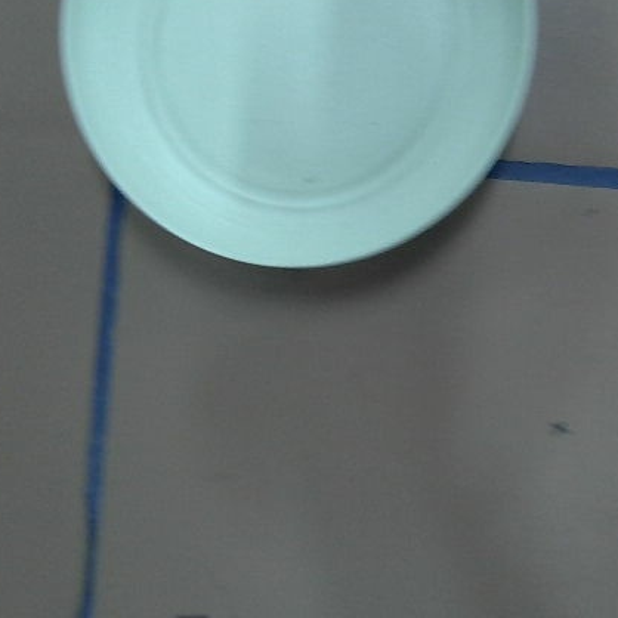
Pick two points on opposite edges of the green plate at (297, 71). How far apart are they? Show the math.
Physical size ≈ 22.5 cm
Edge pixels: (65, 87), (528, 87)
Apparent size = 528 - 65 = 463 px
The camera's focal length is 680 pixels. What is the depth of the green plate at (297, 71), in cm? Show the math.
Depth = focal length · physical size / apparent size = 680 · 22.5 / 463 = 33.0 cm
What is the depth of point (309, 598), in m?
0.355
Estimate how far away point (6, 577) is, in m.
0.375
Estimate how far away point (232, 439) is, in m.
0.360
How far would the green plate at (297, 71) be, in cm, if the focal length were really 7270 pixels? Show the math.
Depth = focal length · physical size / apparent size = 7270 · 22.5 / 463 = 353.3 cm
